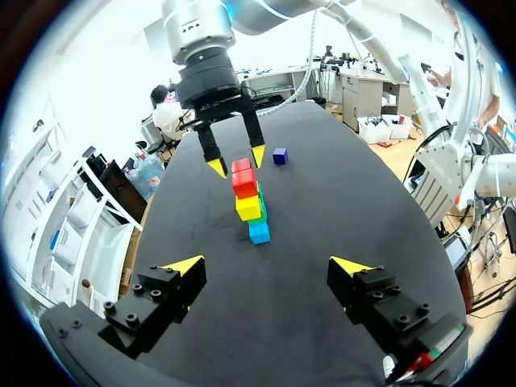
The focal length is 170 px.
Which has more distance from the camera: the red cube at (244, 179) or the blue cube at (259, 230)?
The blue cube
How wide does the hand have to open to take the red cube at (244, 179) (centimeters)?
3.4 centimeters
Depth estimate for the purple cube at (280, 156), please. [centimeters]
41.9 centimeters
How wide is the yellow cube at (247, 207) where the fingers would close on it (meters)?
0.034 meters
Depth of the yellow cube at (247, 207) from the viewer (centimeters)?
24.4 centimeters
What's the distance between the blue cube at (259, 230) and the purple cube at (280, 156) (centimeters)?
21.5 centimeters
